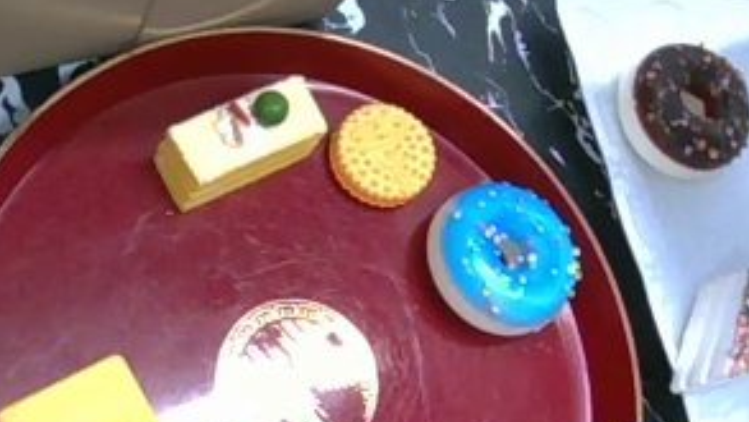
Would taping a card over the right half of the image leave the blue doughnut seen at (507, 251) mostly uncovered?
no

Reading the picture downward from its upper edge, which comes last, the blue doughnut seen at (507, 251) or the chocolate doughnut seen at (688, 98)?
the blue doughnut

As the camera sees it, on which side, left or right, is the blue doughnut seen at (507, 251) free to be touched without a sideways swipe also catching the chocolate doughnut seen at (688, 98)?
left

